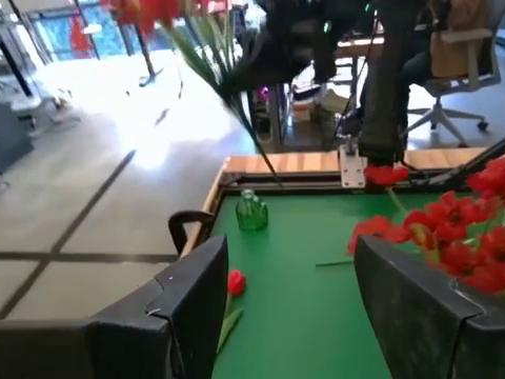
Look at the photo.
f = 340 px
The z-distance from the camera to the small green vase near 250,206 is 701 millimeters.
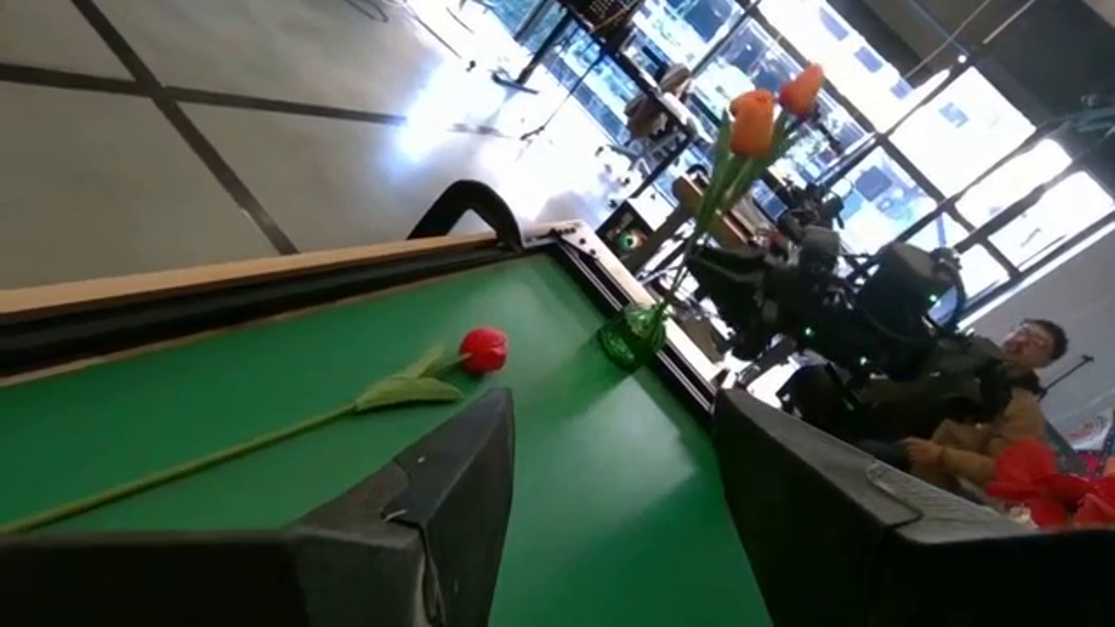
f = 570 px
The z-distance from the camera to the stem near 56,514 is 217 millimeters.
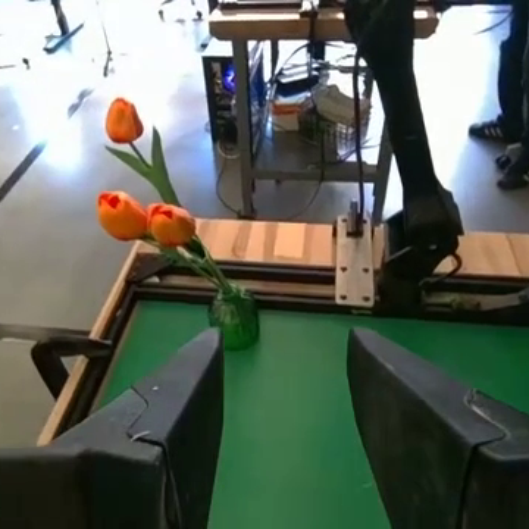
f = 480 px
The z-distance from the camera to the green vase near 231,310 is 580 millimeters.
